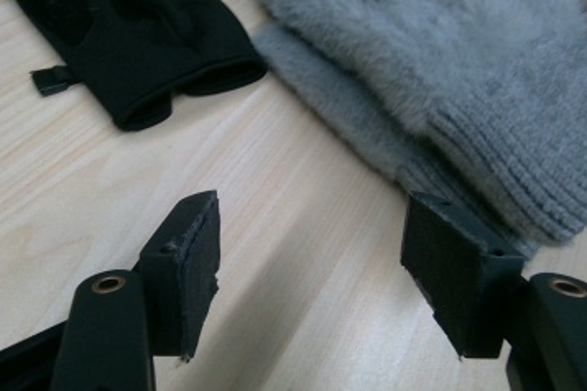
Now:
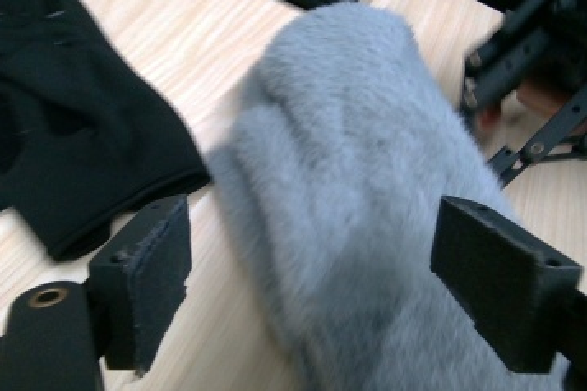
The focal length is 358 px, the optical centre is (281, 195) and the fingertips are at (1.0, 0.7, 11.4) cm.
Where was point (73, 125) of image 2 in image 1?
[136, 15]
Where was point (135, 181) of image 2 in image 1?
[195, 61]
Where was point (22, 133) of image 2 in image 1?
[91, 10]
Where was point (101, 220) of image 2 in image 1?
[164, 90]
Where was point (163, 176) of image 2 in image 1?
[221, 59]
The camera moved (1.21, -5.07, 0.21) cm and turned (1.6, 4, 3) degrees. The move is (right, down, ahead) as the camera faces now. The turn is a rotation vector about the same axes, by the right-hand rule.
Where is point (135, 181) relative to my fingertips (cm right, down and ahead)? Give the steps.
Match in image 1: (195, 61)
Lens distortion: small
Without the rotation = (195, 61) rotated by (-1.6, -4, -3) degrees = (162, 75)
Disparity in y = 75 - 181 = -106 px
Pixels from centre = 75 - 195 = -120 px
Depth = (focal length · move down - pixels from centre · move ahead) / disparity = (358 · (-5.07) - (-120) · 0.21) / (-106) = (-1815.06 - (-25.2)) / (-106) = -1789.86 / (-106) = 16.9 cm
Right of the camera = (x - centre x) · depth / focal length = (135 - 281) · 16.9 / 358 = -6.9 cm
Down from the camera = (y - centre y) · depth / focal length = (181 - 195) · 16.9 / 358 = -0.7 cm
From the fingertips = (right, down, depth) - fingertips = (-6.9, -0.7, 16.9) - (1.0, 0.7, 11.4) = (-7.9, -1.4, 5.5) cm
Would the fingertips close on that exact spot? no
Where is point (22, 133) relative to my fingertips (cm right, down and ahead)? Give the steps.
Match in image 1: (91, 10)
Lens distortion: small
Without the rotation = (91, 10) rotated by (-1.6, -4, -3) degrees = (51, 26)
Disparity in y = 26 - 133 = -107 px
Pixels from centre = 26 - 195 = -169 px
Depth = (focal length · move down - pixels from centre · move ahead) / disparity = (358 · (-5.07) - (-169) · 0.21) / (-107) = (-1815.06 - (-35.49)) / (-107) = -1779.57 / (-107) = 16.6 cm
Right of the camera ≈ -12.2 cm
Down from the camera ≈ -2.9 cm
From the fingertips = (right, down, depth) - fingertips = (-12.2, -2.9, 16.6) - (1.0, 0.7, 11.4) = (-13.2, -3.6, 5.2) cm
Would the fingertips close on that exact spot? no
